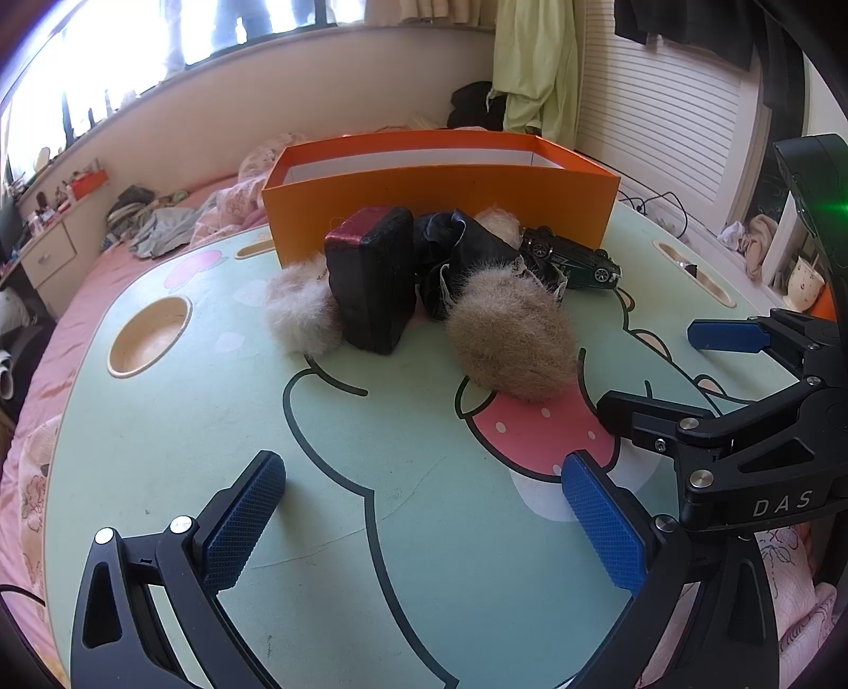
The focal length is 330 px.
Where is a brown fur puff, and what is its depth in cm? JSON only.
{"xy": [510, 336], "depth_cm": 11.1}
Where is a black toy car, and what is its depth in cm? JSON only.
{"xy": [551, 257], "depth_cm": 17.6}
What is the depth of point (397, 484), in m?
0.110
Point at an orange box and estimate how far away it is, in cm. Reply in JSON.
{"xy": [319, 183], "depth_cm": 14.2}
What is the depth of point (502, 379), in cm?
12.5
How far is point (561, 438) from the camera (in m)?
0.121
